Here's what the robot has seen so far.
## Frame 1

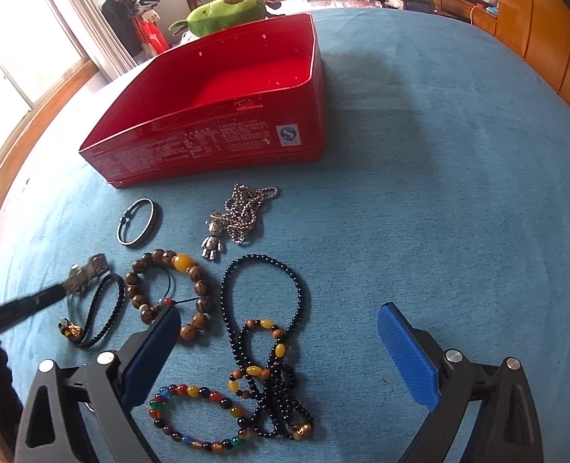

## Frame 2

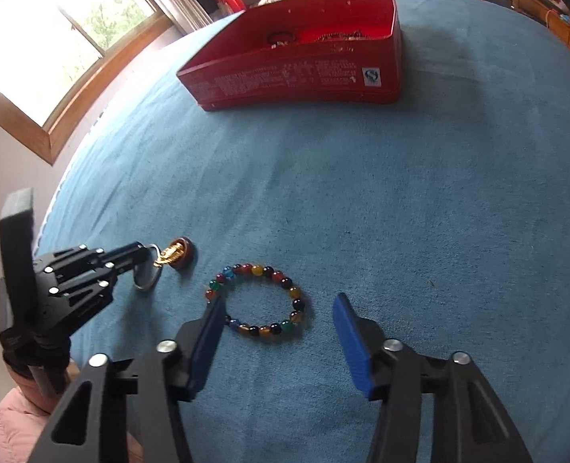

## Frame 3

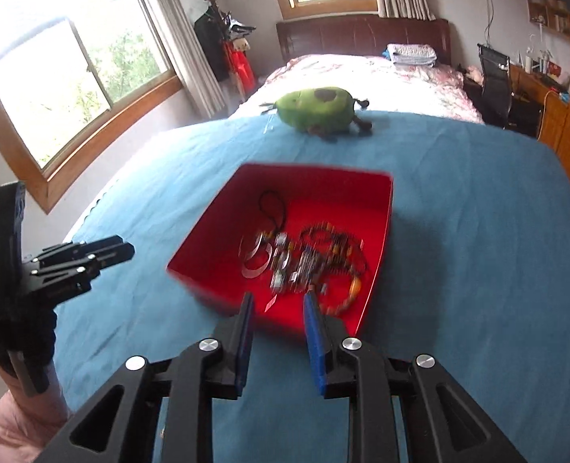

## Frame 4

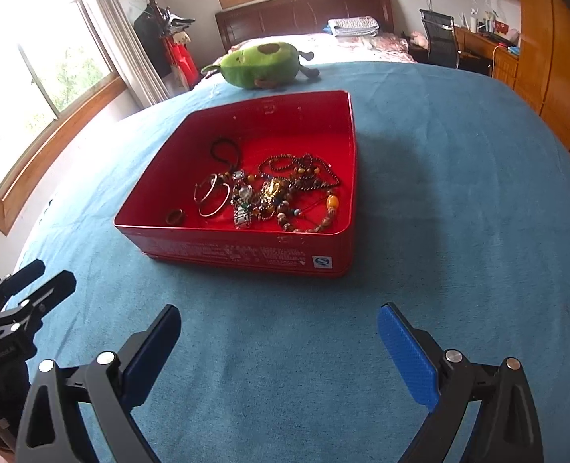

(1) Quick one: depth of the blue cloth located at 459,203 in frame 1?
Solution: The camera sees the blue cloth located at 459,203 in frame 1 at a depth of 14.6 cm.
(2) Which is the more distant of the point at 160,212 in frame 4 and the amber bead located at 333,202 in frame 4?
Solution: Depth comparison of the point at 160,212 in frame 4 and the amber bead located at 333,202 in frame 4: the farther is the point at 160,212 in frame 4.
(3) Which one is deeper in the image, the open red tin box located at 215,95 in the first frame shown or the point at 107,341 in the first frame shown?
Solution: When the point at 107,341 in the first frame shown and the open red tin box located at 215,95 in the first frame shown are compared by camera distance, the farther is the open red tin box located at 215,95 in the first frame shown.
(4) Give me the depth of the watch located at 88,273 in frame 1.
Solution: The estimated depth of the watch located at 88,273 in frame 1 from the camera is 17.7 cm.
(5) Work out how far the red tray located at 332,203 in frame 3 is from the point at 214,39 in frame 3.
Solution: Between the red tray located at 332,203 in frame 3 and the point at 214,39 in frame 3, the distance is 230.3 cm.
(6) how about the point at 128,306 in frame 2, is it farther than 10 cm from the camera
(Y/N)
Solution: Y
